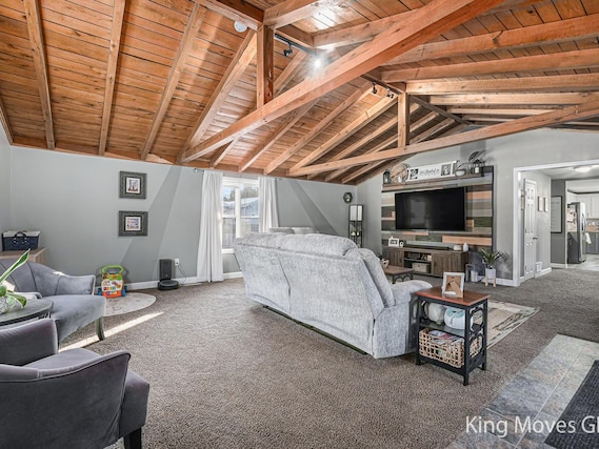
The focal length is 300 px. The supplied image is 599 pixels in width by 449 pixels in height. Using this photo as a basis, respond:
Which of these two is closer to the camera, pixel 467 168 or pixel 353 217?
pixel 467 168

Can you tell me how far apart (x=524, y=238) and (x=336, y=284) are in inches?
211

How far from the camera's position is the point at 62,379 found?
104cm

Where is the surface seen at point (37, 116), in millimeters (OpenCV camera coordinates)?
(-3545, -1463, 3964)

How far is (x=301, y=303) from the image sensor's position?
10.6 feet

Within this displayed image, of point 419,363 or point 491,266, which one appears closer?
point 419,363

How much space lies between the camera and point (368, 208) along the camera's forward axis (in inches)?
330

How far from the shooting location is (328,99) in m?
4.95

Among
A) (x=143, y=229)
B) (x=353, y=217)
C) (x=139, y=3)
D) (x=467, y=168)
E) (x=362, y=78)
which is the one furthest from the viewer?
(x=353, y=217)

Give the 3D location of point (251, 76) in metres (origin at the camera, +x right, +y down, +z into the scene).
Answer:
(-0.66, -2.01, 4.09)

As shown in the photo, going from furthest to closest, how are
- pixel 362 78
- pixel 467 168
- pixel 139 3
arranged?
1. pixel 467 168
2. pixel 362 78
3. pixel 139 3

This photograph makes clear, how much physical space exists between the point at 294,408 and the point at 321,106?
452 centimetres

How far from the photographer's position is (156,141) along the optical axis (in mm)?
5032

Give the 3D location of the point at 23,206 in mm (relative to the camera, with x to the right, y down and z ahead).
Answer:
(-3985, -257, 4227)

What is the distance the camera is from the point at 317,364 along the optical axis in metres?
2.55

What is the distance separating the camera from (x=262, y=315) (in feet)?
12.4

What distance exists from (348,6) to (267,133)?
117 inches

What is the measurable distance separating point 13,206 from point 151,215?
1829mm

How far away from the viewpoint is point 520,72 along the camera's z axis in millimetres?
3380

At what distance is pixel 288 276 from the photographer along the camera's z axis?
326cm

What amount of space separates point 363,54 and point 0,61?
376cm

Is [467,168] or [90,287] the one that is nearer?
[90,287]

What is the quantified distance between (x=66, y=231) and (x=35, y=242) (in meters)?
0.81
